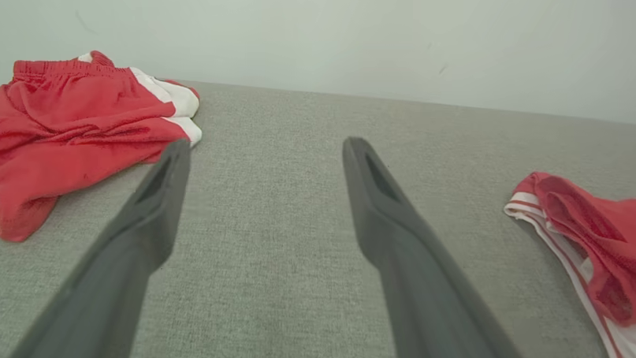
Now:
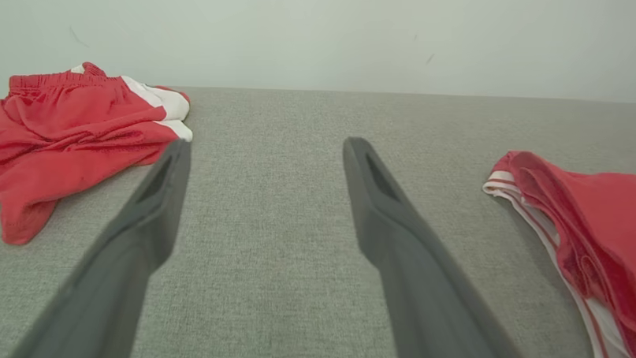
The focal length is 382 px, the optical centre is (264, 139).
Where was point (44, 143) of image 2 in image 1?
[47, 135]
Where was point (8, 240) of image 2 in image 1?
[4, 236]
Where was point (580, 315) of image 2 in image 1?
[606, 353]
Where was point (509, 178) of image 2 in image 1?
[533, 201]
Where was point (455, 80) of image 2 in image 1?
[469, 91]
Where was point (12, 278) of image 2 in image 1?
[6, 278]
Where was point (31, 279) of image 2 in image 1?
[26, 281]
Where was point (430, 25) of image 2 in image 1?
[448, 33]
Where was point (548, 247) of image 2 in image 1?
[572, 276]
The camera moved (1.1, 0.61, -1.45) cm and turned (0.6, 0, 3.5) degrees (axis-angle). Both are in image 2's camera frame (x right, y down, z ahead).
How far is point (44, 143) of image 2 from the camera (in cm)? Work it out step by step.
In image 1: (47, 135)
Lens distortion: small
Without the rotation = (47, 135) rotated by (-0.6, 0, -3.5) degrees = (47, 152)
Parallax in y = 152 − 143 = 9 px, too small to triangulate
Depth ≈ 30.5 cm
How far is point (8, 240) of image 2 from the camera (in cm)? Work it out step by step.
In image 1: (4, 236)
Lens distortion: too large to triangulate
Depth ≈ 24.5 cm
